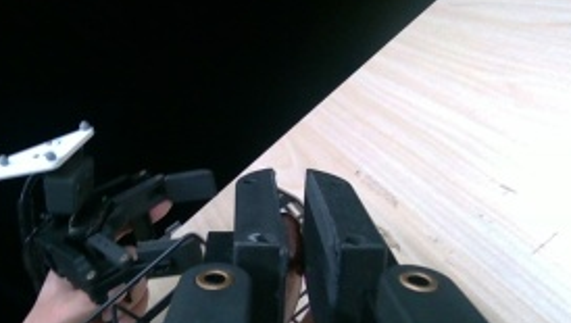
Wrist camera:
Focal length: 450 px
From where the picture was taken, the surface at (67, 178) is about 29.1 cm away.
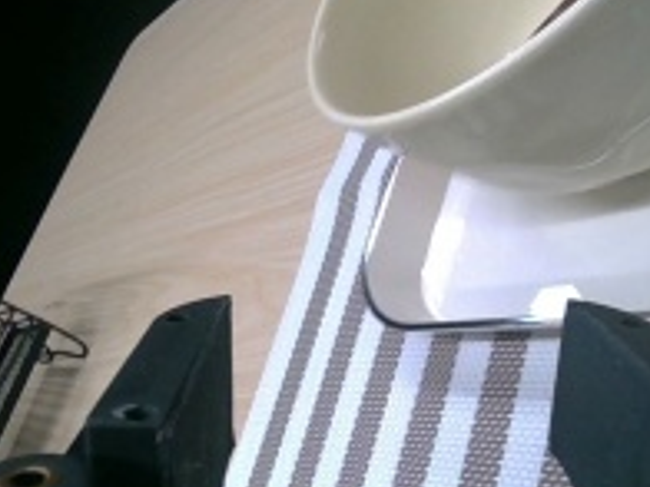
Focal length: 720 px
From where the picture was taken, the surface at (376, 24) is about 20.7 cm away.
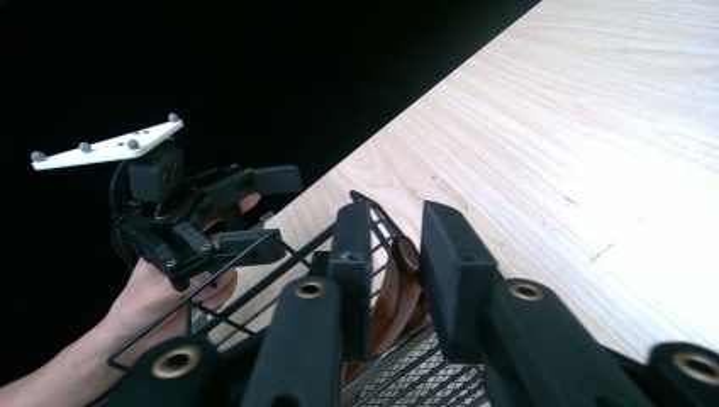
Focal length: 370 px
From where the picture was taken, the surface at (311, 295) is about 7.1 cm away.
